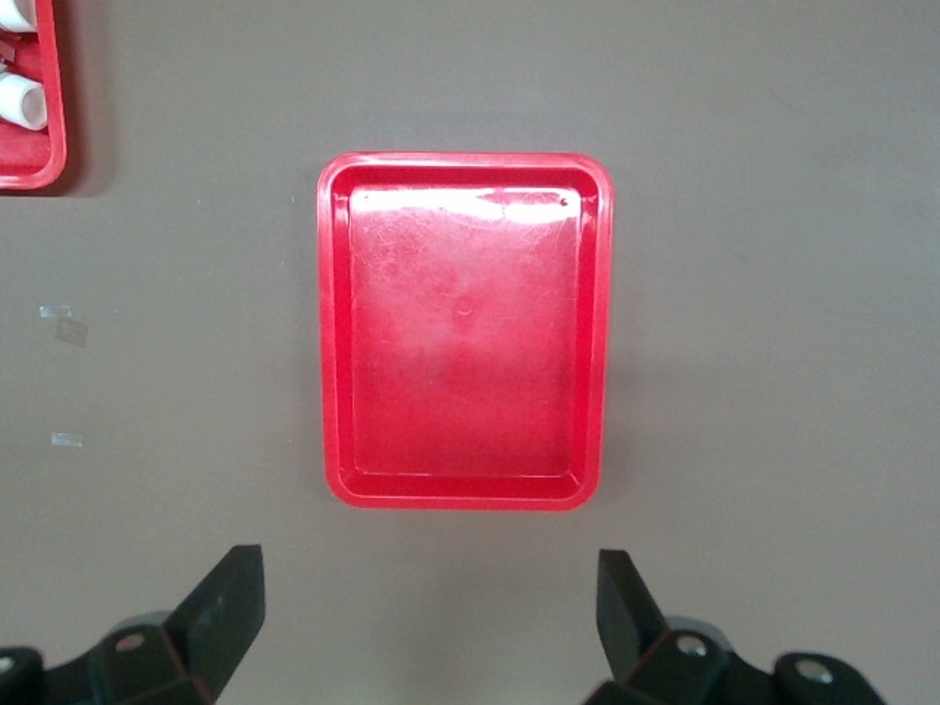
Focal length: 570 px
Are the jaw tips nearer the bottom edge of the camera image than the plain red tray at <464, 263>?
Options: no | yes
yes
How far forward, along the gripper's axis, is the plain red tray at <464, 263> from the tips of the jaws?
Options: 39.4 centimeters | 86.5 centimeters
39.4 centimeters
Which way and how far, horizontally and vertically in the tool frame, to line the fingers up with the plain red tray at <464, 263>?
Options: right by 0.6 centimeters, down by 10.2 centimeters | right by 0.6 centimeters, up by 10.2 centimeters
right by 0.6 centimeters, up by 10.2 centimeters
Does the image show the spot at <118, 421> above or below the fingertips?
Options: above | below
above
